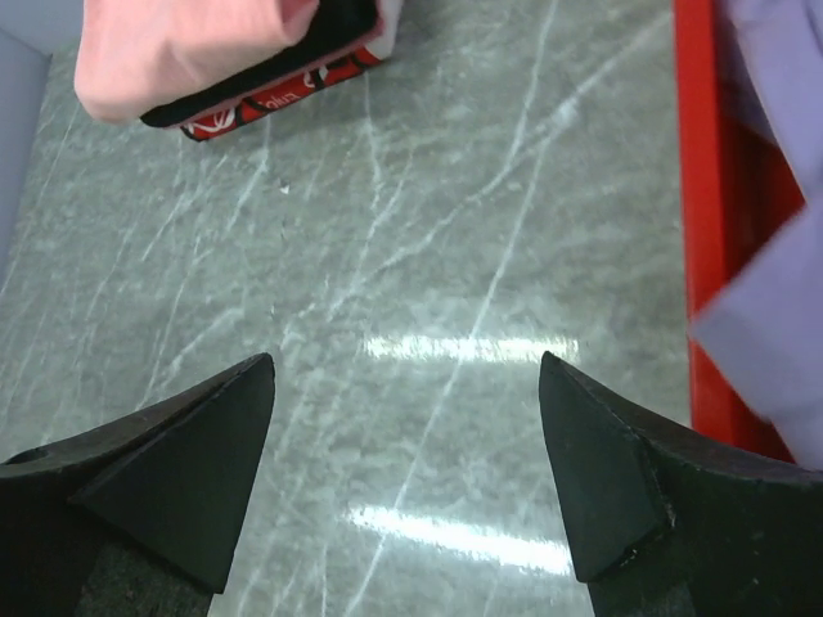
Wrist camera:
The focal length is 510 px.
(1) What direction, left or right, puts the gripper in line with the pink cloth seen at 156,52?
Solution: Left
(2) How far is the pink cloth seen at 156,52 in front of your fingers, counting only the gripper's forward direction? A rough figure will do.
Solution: 28 cm
